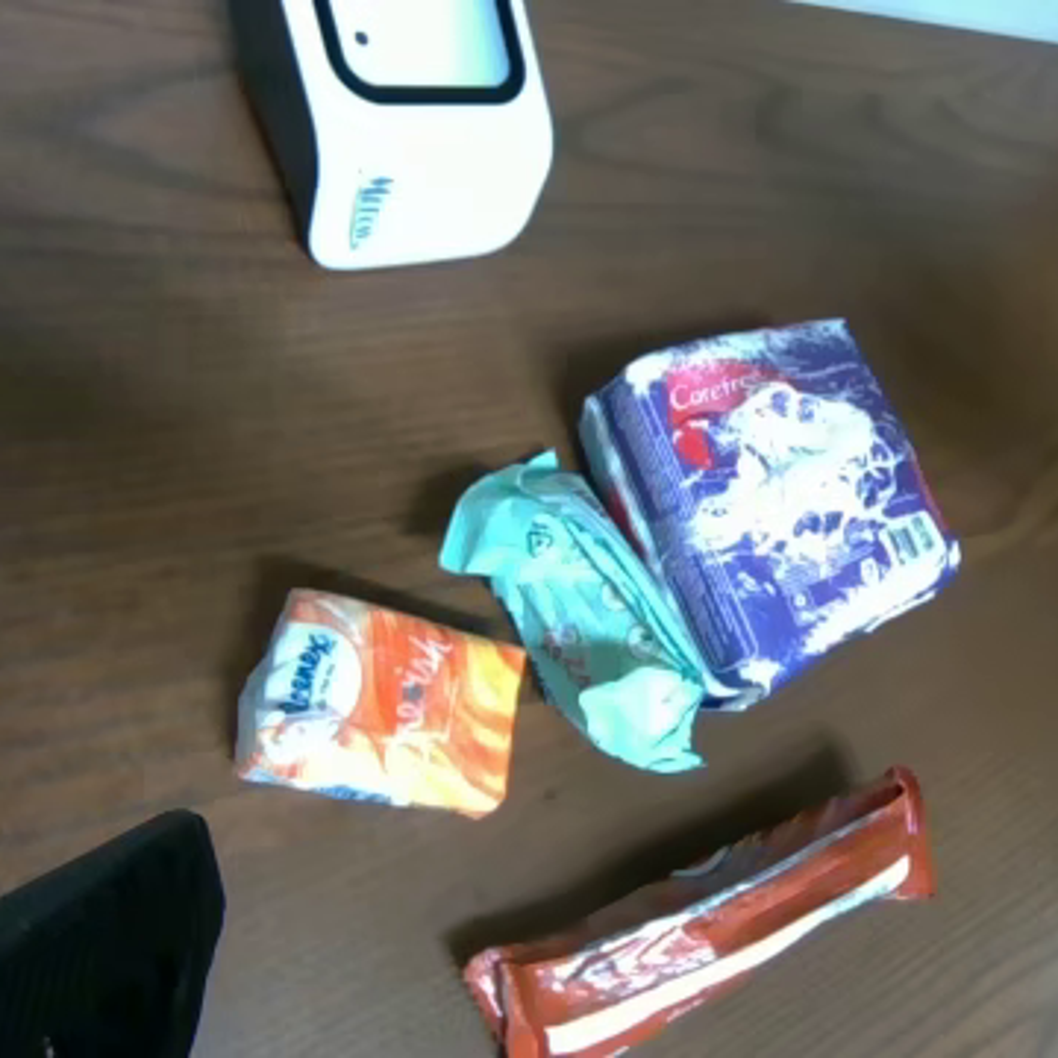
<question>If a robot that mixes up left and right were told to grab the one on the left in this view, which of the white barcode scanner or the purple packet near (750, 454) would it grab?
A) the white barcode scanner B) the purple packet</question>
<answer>B)</answer>
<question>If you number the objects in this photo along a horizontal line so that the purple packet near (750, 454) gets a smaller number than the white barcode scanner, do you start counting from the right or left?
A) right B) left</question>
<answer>A)</answer>
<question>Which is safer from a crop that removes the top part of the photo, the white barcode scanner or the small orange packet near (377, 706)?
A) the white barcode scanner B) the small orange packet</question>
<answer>B)</answer>
